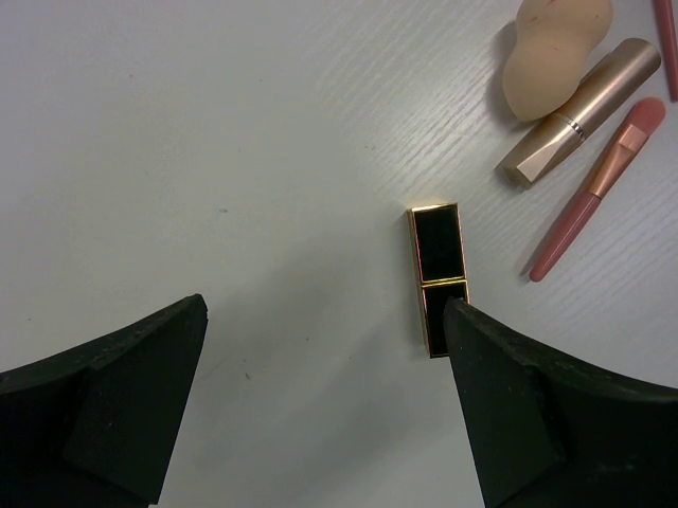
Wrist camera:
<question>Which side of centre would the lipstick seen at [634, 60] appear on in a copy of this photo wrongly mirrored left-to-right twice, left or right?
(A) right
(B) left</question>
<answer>A</answer>
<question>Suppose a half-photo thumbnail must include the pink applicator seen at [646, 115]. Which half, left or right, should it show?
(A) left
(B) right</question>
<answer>B</answer>
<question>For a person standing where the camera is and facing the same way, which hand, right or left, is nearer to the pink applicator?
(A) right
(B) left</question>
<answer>A</answer>
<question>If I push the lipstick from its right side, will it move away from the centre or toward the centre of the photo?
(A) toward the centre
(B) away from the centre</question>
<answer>A</answer>
